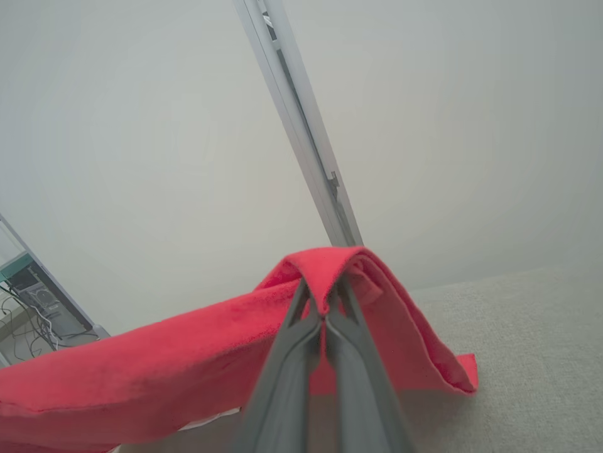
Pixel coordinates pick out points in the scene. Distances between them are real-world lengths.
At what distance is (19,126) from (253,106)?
0.641 meters

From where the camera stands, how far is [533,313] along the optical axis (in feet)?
1.025

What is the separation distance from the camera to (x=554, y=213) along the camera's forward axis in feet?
1.755

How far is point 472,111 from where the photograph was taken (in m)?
0.505

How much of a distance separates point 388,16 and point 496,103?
8.98 inches

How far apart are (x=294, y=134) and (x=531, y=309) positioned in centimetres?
48.3

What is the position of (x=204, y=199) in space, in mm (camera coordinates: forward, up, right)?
(744, 63, -229)

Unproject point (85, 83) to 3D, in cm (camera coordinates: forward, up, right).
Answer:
(68.3, 31.2, -47.0)

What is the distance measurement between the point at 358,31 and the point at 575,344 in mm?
522

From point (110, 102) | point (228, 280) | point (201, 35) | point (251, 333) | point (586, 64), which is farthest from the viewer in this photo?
point (228, 280)

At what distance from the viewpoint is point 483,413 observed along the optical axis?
24.5 centimetres

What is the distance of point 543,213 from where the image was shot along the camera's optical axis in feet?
1.778

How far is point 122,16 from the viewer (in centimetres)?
59.4

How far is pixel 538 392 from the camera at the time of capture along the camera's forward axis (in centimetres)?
24.1

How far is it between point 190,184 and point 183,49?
0.281 m

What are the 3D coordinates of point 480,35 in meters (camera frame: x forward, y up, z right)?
(0.454, 0.298, 0.278)

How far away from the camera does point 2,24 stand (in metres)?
0.669

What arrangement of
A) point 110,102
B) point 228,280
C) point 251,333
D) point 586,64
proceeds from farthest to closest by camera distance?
point 228,280, point 110,102, point 586,64, point 251,333

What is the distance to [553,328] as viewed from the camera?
11.32 inches

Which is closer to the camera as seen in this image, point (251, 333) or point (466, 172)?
point (251, 333)

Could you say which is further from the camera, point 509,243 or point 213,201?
point 213,201

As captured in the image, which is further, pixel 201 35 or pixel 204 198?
pixel 204 198

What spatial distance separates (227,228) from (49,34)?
1.797 feet
